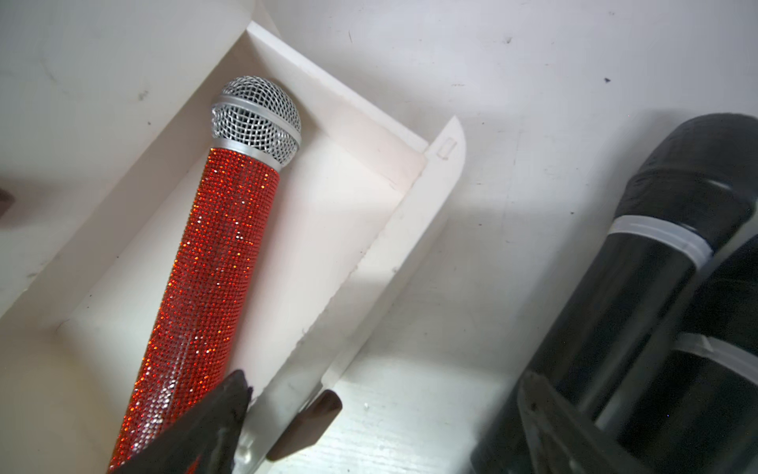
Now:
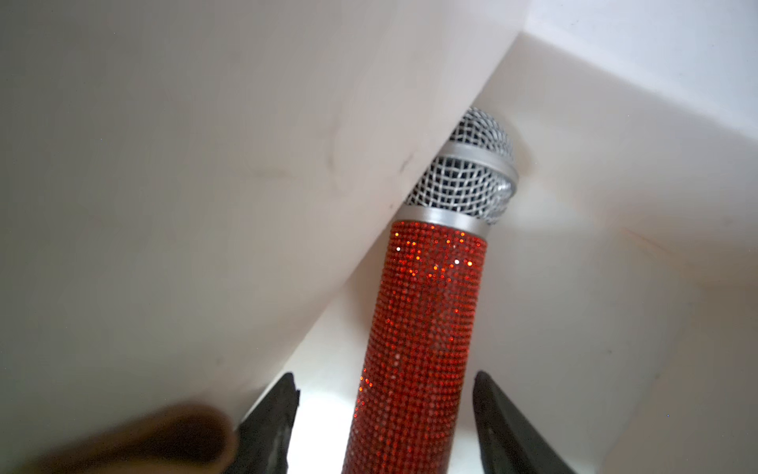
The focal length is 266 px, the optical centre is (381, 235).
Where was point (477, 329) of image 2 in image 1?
[284, 220]
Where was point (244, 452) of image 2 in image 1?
on the gripper
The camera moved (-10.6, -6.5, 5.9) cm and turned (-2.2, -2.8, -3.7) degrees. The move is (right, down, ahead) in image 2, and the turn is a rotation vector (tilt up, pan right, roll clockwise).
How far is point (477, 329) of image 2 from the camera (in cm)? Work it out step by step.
Same point in image 1: (284, 220)
Lens distortion: small
With the camera's turn undone = (284, 220) rotated by (2.2, 2.8, 3.7) degrees = (300, 204)
Parallax in x = 300 - 477 = -177 px
Pixels from centre = 300 - 381 = -81 px
Depth = (focal length * move right - pixels from centre * move ahead) / parallax = (266 * (-10.6) - (-81) * 5.9) / (-177) = (-2819.6 - (-477.9)) / (-177) = -2341.7 / (-177) = 13.2 cm
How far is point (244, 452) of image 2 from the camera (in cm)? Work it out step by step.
Same point in image 1: it moves with the camera, so can't triangulate
Depth ≈ 6.3 cm
